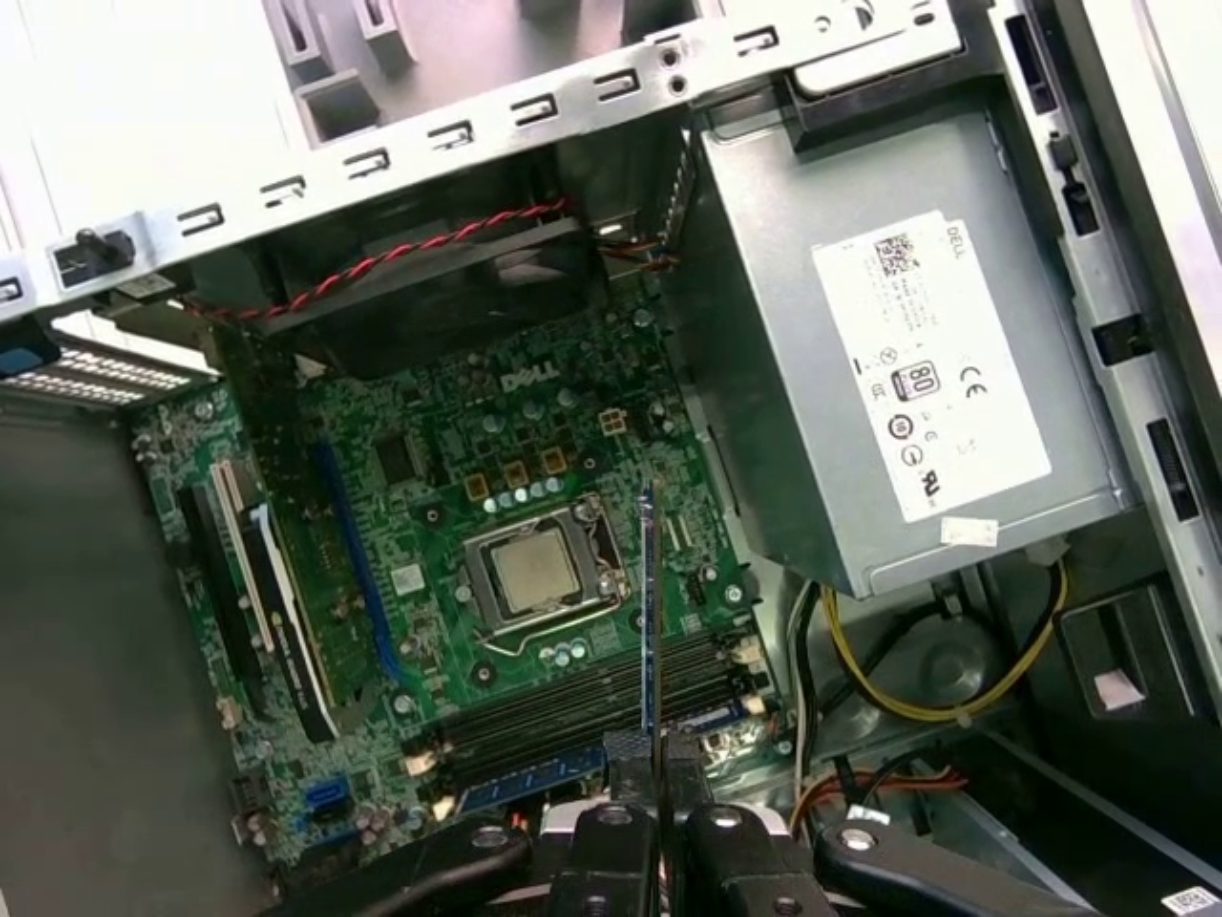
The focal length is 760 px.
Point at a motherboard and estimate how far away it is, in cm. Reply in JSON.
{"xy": [405, 553], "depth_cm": 34.2}
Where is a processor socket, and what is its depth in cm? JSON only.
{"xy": [545, 572], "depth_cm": 33.6}
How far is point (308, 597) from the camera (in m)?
0.28
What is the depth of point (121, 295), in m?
0.20
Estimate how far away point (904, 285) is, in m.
0.20
